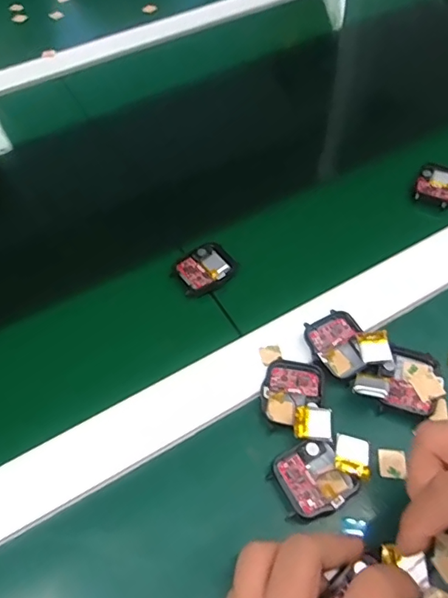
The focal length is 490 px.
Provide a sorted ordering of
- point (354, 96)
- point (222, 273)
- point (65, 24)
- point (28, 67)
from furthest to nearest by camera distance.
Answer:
1. point (354, 96)
2. point (65, 24)
3. point (28, 67)
4. point (222, 273)

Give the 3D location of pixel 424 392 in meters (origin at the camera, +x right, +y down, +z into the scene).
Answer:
(0.123, 0.057, 0.309)

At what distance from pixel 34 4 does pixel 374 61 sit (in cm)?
56.0

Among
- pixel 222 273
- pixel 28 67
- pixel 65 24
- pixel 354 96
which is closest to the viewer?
pixel 222 273

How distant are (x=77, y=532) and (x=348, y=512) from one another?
69.5cm

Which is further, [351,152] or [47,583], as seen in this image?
[351,152]

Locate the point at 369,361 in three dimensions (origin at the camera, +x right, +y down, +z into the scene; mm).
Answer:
(92, 39, 318)

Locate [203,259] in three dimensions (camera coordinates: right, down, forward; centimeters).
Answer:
(-1.6, -3.1, 37.9)

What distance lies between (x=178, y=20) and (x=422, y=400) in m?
0.558

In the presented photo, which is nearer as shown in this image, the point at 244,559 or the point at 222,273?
the point at 244,559

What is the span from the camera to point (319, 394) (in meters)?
0.313

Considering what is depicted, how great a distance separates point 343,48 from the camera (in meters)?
0.814

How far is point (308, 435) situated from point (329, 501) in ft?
0.117

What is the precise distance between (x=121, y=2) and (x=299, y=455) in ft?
2.222

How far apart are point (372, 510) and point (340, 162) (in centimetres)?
81.5

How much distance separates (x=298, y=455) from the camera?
0.293m

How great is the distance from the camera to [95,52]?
22.96 inches

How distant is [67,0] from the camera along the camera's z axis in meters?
0.645

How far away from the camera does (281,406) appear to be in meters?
0.314

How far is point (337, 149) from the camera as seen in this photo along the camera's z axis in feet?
3.164

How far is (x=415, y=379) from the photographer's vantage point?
31.7 cm

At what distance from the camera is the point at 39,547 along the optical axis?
781 millimetres

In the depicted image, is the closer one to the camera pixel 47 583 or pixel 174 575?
pixel 47 583
